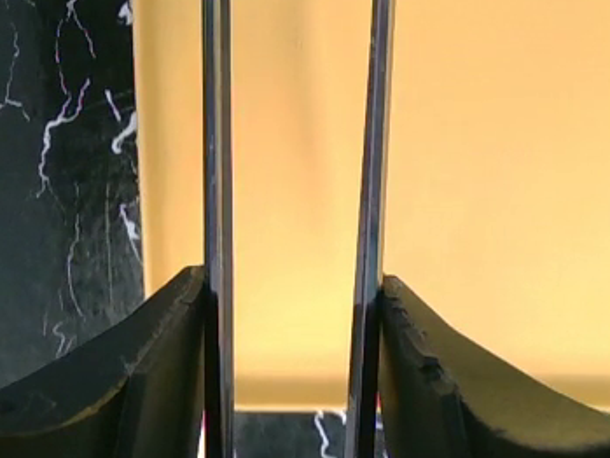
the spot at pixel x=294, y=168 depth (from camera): 25 centimetres
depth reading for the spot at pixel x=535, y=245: 25 centimetres
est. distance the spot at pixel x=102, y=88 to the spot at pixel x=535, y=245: 17 centimetres
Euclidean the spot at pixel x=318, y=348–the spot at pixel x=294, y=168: 7 centimetres
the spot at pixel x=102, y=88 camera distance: 25 centimetres
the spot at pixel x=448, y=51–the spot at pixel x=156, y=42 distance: 10 centimetres
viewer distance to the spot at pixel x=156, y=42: 23 centimetres
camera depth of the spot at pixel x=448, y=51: 24 centimetres
